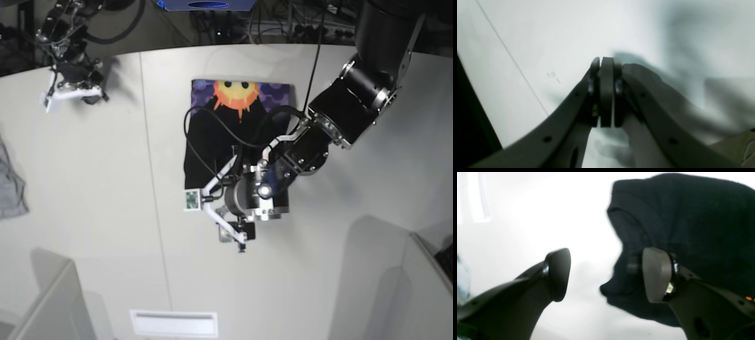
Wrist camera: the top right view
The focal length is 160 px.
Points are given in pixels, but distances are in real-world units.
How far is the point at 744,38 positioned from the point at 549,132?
0.402 feet

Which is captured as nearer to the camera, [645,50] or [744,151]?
[645,50]

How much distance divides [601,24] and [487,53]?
0.472 ft

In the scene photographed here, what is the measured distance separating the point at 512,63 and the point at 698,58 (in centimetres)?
17.5

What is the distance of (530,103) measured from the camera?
17.3 centimetres

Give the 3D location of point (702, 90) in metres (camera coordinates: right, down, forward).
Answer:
(0.068, 0.005, 0.110)

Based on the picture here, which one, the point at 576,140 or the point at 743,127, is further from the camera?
the point at 743,127

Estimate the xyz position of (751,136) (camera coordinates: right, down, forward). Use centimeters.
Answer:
(66.6, 24.0, 70.8)

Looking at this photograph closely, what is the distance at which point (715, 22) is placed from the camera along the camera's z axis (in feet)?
0.329

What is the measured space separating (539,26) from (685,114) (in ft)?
0.482

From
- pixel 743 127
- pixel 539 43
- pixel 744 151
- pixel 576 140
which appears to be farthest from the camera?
pixel 744 151

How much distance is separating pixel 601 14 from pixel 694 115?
0.344ft

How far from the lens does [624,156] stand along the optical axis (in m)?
0.143

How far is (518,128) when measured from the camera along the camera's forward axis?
0.188m

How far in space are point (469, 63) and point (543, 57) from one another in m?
0.118

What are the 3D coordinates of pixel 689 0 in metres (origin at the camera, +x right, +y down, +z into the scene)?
(0.055, -0.055, 0.103)

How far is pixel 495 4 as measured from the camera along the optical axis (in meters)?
0.166

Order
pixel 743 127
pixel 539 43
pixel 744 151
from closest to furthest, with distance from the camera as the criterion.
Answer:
1. pixel 743 127
2. pixel 539 43
3. pixel 744 151

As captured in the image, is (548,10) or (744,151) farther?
(744,151)

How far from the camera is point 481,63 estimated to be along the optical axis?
0.191 m

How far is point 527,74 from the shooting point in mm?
167

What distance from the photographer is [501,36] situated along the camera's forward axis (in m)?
0.171

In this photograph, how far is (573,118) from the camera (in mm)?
69
